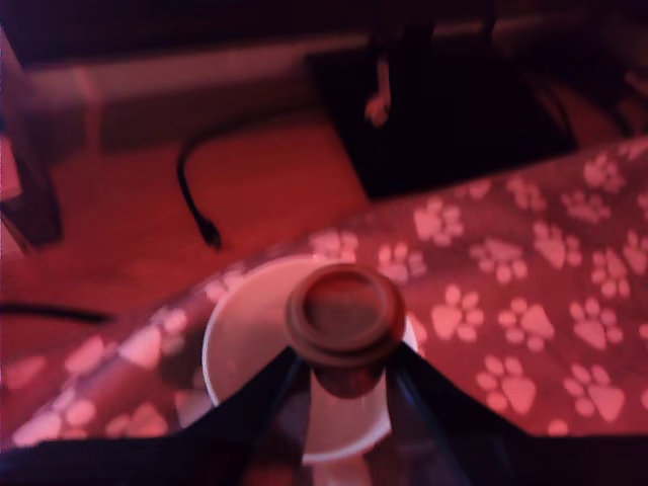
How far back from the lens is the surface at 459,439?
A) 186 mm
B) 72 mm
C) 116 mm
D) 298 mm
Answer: B
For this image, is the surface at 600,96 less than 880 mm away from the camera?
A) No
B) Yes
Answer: B
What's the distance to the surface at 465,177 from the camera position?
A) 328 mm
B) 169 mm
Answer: A
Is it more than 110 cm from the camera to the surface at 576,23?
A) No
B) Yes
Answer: A
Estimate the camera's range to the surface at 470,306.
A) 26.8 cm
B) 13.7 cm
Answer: A
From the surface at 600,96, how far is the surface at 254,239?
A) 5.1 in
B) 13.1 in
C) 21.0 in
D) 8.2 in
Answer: B
